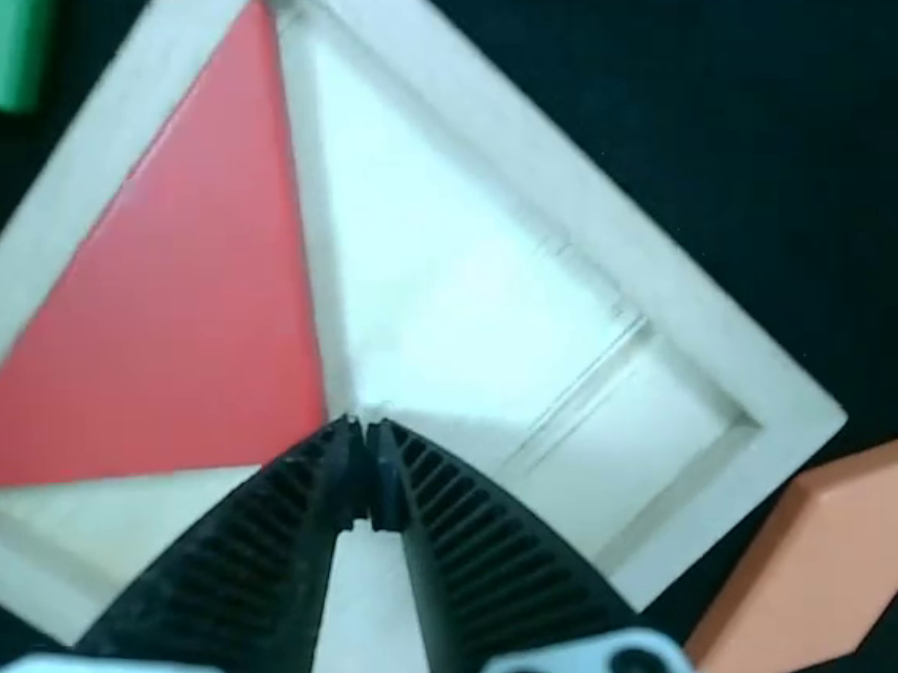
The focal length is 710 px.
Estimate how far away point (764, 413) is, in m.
0.13
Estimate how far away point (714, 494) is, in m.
0.14
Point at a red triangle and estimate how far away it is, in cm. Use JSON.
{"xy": [164, 356], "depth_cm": 12.1}
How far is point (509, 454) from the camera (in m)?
0.13
